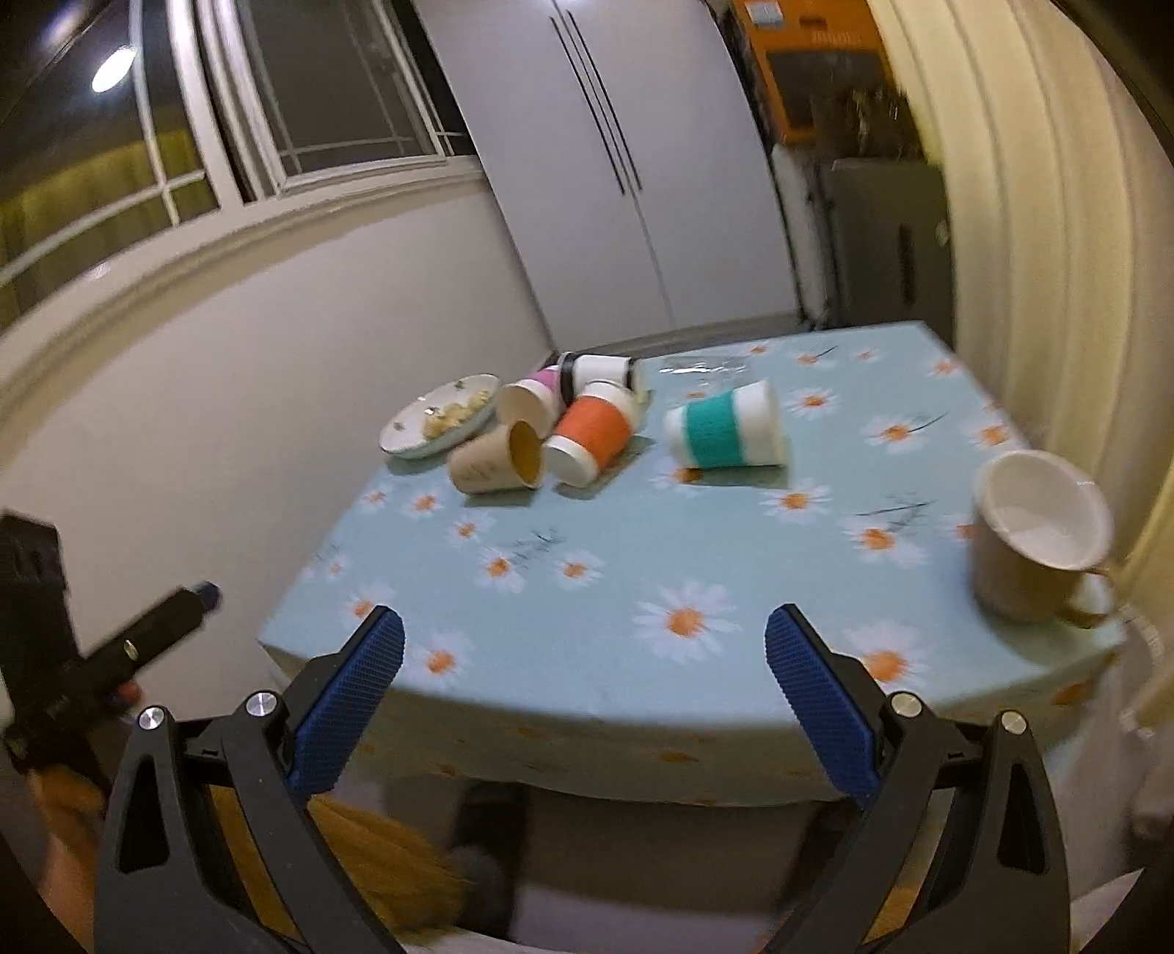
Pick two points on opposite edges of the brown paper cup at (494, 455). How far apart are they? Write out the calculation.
True size ≈ 5.8 cm
Opposite edges: (492, 431), (498, 490)
Size in pixels = √((498 - 492)² + (490 - 431)²) = 59 px
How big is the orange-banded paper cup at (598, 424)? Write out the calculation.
True size ≈ 11.0 cm
Opposite edges: (558, 479), (626, 388)
Size in pixels = √((626 - 558)² + (479 - 388)²) = 114 px
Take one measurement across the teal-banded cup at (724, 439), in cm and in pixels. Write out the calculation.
True size ≈ 6.0 cm
Opposite edges: (717, 396), (730, 467)
Size in pixels = √((730 - 717)² + (467 - 396)²) = 72 px
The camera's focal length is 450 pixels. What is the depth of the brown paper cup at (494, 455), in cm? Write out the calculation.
Distance from the camera = focal length × true size / size in pixels = 450 × 5.8 / 59 = 44.2 cm
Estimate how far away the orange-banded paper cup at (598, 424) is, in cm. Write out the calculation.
Distance from the camera = focal length × true size / size in pixels = 450 × 11.0 / 114 = 43.4 cm
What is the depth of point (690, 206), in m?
1.330
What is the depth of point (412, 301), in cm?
108.5
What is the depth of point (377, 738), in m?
0.423
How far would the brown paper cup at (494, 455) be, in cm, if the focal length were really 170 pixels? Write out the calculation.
Distance from the camera = focal length × true size / size in pixels = 170 × 5.8 / 59 = 16.7 cm
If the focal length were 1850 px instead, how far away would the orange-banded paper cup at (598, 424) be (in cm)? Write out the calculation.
Distance from the camera = focal length × true size / size in pixels = 1850 × 11.0 / 114 = 178.5 cm
